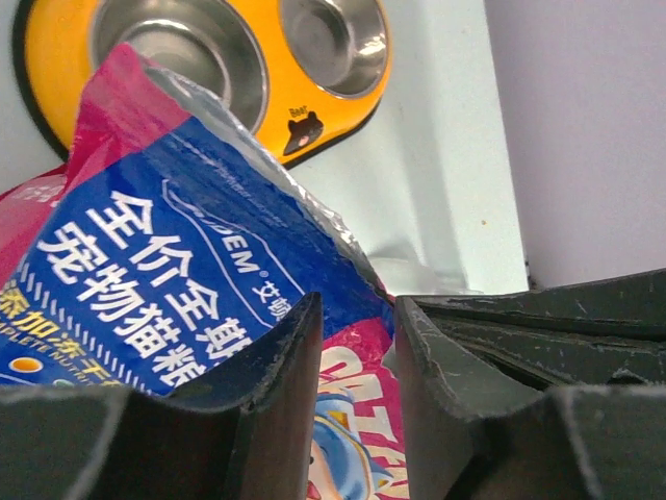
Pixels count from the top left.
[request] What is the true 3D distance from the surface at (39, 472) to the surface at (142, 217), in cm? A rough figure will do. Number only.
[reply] 15
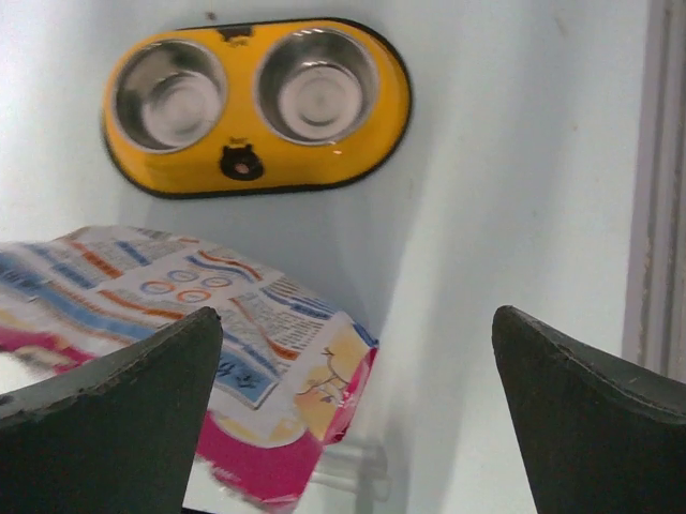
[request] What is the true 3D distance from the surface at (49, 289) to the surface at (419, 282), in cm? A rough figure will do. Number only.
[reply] 35
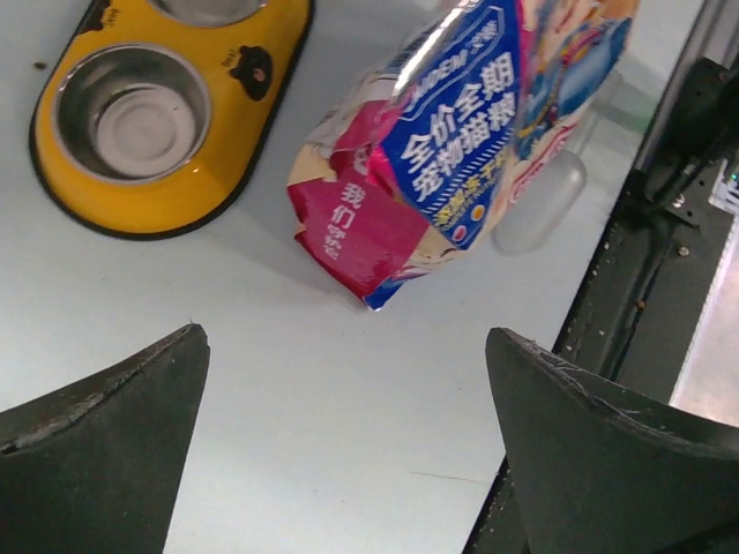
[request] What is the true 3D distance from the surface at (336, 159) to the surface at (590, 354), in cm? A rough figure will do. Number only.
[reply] 36
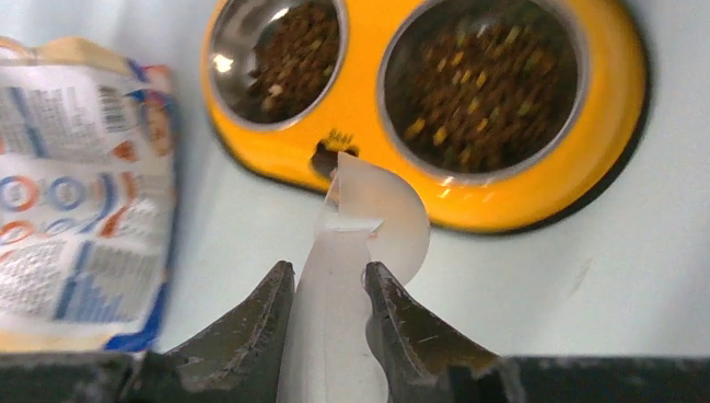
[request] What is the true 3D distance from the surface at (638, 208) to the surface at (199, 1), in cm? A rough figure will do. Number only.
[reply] 44
